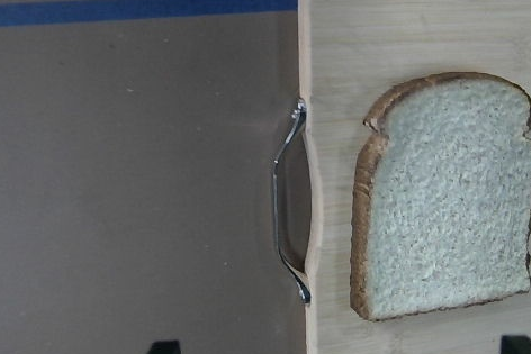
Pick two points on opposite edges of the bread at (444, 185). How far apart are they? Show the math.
Real span: about 13.3 cm
Edge pixels: (444, 73), (444, 308)
Apparent span = 308 - 73 = 235 px
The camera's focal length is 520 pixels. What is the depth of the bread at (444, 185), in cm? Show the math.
Distance = focal length * real span / apparent span = 520 * 13.3 / 235 = 29.4 cm
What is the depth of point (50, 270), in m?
0.27
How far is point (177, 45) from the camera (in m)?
0.26
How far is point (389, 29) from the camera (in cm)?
26.7
